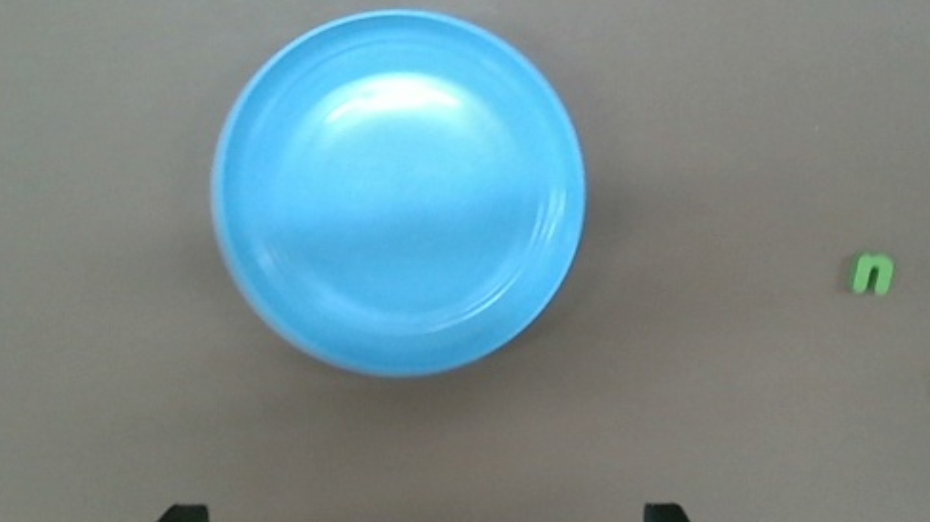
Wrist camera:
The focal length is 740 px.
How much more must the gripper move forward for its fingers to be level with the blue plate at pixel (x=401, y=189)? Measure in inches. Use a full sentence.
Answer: The gripper's remaining advance to be level with the blue plate at pixel (x=401, y=189) is 10.1 in.
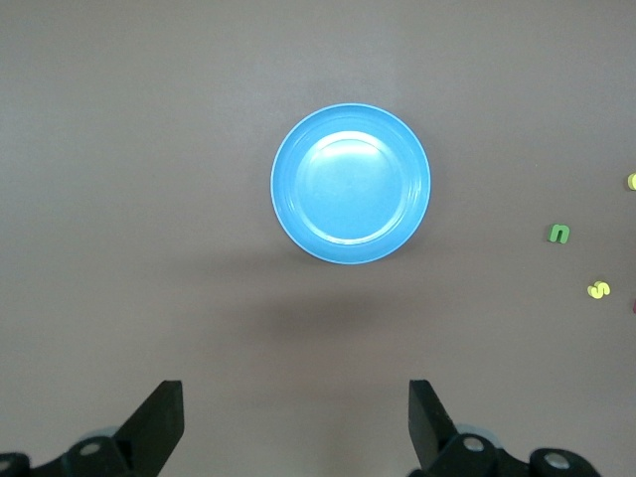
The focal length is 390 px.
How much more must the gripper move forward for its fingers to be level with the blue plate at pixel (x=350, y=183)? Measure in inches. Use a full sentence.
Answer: The gripper's remaining advance to be level with the blue plate at pixel (x=350, y=183) is 13.4 in.
